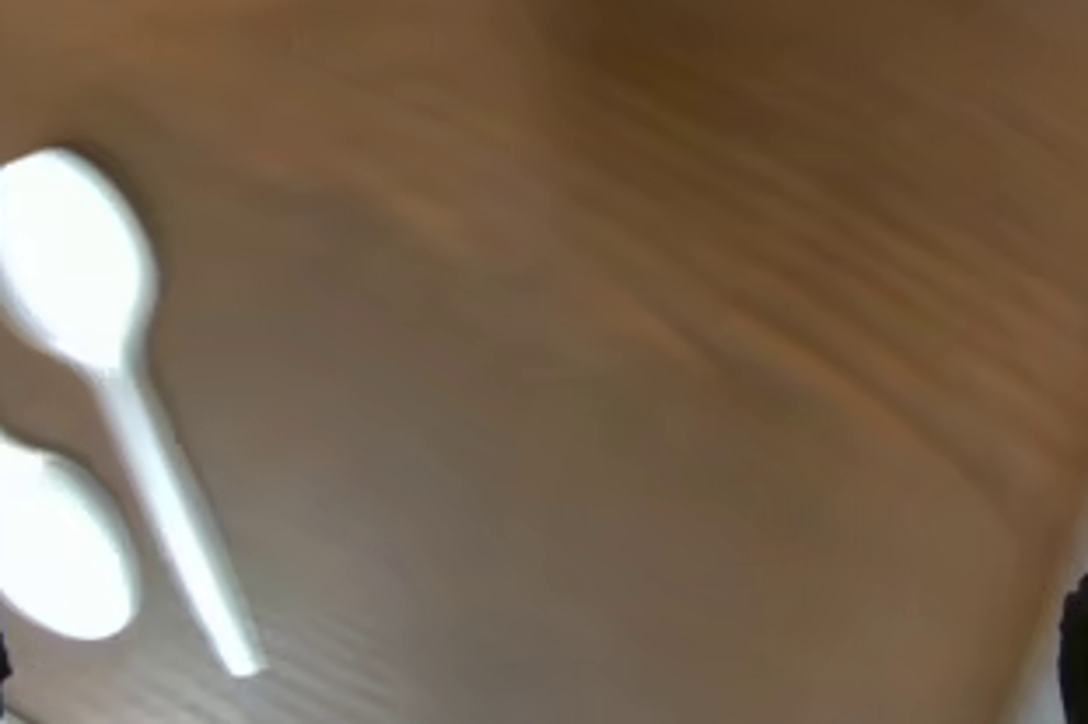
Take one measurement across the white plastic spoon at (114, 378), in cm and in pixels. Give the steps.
Actual size ~ 16.8 cm
Opposite edges: (27, 160), (233, 673)
Size in the image = sqrt((233 - 27)**2 + (673 - 160)**2) = 553 px
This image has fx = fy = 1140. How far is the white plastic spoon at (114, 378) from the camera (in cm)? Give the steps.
Depth = focal length * actual size / size in the image = 1140 * 16.8 / 553 = 34.6 cm
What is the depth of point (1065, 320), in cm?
36.6
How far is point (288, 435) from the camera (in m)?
0.350
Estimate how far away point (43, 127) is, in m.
0.358
